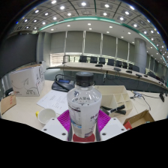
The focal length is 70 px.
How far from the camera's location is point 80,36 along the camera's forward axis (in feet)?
12.833

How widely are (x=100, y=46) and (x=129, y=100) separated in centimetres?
500.2

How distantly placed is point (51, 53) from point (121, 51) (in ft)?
18.692

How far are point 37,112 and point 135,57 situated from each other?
16.028ft

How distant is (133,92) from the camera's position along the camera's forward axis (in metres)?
0.540

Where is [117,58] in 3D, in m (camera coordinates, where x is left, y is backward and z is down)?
(-2.711, -4.624, -2.038)

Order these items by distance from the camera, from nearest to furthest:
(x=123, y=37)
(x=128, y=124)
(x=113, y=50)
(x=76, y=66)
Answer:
(x=128, y=124) → (x=76, y=66) → (x=123, y=37) → (x=113, y=50)

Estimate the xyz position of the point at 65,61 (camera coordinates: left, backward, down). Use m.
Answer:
(1.381, -4.506, -1.602)

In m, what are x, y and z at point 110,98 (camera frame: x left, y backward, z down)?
(-0.150, -0.347, 0.085)

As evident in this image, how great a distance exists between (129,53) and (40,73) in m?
6.349

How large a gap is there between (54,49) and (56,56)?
0.672m

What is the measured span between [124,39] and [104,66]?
4324 mm

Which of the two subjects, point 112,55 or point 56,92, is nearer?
point 56,92

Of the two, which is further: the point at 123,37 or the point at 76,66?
the point at 123,37

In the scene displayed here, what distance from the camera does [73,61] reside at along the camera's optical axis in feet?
15.430

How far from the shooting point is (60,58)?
4566mm

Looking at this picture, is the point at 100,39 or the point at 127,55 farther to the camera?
the point at 127,55

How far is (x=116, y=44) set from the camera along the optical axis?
13.493ft

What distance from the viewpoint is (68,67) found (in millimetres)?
1600

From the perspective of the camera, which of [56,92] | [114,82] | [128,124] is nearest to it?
[128,124]

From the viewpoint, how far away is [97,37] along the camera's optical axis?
3.977m

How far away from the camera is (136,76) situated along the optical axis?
4.532 ft

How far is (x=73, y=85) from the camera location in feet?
1.869
